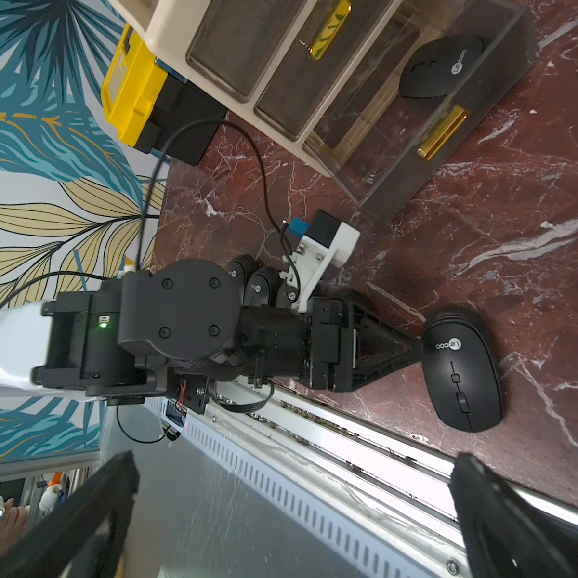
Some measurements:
**Question:** When a scanner sweeps this picture from top to bottom, does it reach the mice at (441, 68) earlier than the aluminium rail at (335, 439)?
**Answer:** yes

**Question:** If the arm slides the dark grey mouse at (461, 369) to the right in the image, does that move it away from or toward the aluminium rail at (335, 439)?
**Answer:** away from

**Question:** Seen from the camera, in which direction would pushing the dark grey mouse at (461, 369) sideways first bring it nearer to the aluminium rail at (335, 439): right or left?
**Answer:** left

**Question:** After a vertical cut through the gripper's center, which piece, right or left, should I keep to hold on to the mice at (441, 68)?
**Answer:** right

